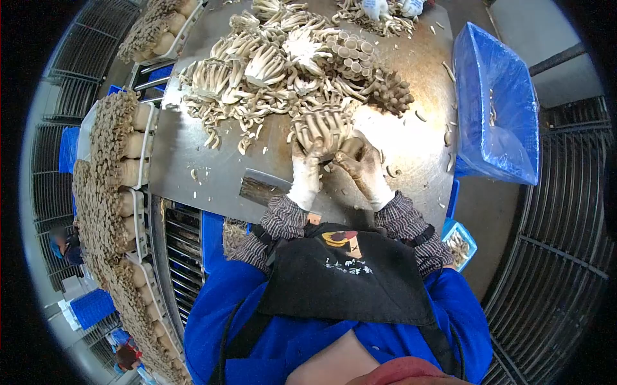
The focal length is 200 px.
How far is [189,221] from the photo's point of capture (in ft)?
4.348

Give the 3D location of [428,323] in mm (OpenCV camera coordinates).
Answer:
(142, 171, 184)

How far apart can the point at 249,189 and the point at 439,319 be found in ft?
2.090

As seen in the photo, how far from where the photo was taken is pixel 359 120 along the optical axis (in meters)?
0.600

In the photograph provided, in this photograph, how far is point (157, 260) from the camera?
779 millimetres

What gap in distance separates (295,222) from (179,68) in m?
0.941

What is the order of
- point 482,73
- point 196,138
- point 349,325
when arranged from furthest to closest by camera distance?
point 196,138 > point 482,73 > point 349,325

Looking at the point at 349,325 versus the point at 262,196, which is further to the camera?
the point at 262,196

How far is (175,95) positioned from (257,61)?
1.687ft

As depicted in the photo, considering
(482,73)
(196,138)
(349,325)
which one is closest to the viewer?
(349,325)

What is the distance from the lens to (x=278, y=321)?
20.4cm

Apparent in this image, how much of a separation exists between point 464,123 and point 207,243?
66.35 inches

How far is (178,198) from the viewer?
2.218 feet

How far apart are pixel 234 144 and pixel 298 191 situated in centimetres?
37.3

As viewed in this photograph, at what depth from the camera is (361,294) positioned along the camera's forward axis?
9.51 inches

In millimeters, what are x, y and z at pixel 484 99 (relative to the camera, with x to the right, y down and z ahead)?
(524, -294, 403)

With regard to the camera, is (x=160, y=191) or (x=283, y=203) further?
(x=160, y=191)

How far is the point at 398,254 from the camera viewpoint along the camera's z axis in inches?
13.46

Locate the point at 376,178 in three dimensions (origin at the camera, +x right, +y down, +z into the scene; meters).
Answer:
(0.111, -0.026, 0.369)

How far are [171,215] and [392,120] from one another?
184.1cm

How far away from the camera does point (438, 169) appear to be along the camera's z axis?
0.590 m

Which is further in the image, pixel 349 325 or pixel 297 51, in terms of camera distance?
pixel 297 51

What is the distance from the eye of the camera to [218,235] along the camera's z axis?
143.4 cm
